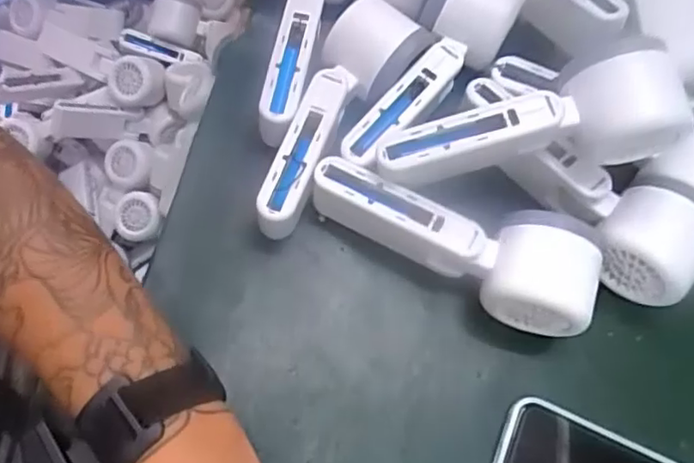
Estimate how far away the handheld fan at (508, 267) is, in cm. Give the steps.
Edge pixels: (316, 211), (599, 284)
Real size ≈ 16.7 cm
Size in the image = √((599 - 316)² + (284 - 211)²) = 292 px
Focal length ≈ 630 px
Distance from the camera = focal length · real size / size in the image = 630 · 16.7 / 292 = 36.0 cm
